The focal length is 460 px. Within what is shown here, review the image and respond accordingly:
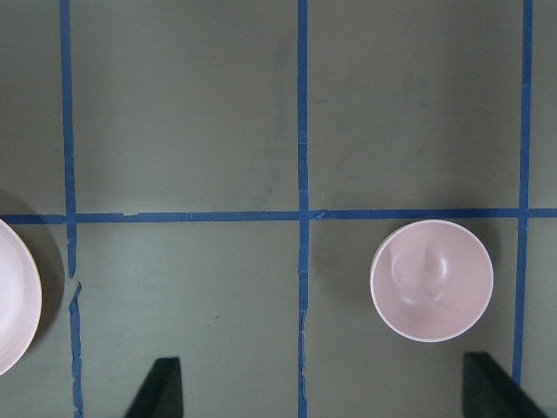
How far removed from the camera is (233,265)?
1.612 feet

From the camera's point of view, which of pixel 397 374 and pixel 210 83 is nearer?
pixel 210 83

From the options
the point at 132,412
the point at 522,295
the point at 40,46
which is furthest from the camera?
the point at 522,295

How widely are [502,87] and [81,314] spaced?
1.652ft

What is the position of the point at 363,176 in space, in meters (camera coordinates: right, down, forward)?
(0.089, -0.035, 0.486)

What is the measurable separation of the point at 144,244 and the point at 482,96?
387 millimetres

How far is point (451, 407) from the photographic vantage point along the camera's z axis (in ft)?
1.676

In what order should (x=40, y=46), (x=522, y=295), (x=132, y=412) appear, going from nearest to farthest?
(x=132, y=412) → (x=40, y=46) → (x=522, y=295)

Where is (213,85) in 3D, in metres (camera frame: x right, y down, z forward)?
(-0.067, -0.127, 0.475)

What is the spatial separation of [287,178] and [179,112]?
130 mm

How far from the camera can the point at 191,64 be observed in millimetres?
473

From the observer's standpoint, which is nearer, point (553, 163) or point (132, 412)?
point (132, 412)

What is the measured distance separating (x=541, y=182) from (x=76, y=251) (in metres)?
0.497

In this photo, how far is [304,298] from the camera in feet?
1.629

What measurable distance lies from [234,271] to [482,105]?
1.031ft

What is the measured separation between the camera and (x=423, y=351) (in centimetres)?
50.6

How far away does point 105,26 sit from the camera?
1.536ft

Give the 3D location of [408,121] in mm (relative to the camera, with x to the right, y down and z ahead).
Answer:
(136, -92, 481)

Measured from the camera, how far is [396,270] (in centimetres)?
49.2

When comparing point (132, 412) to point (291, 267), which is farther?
point (291, 267)

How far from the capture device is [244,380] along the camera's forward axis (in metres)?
0.503

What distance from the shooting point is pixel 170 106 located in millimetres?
476

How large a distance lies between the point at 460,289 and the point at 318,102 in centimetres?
24.4
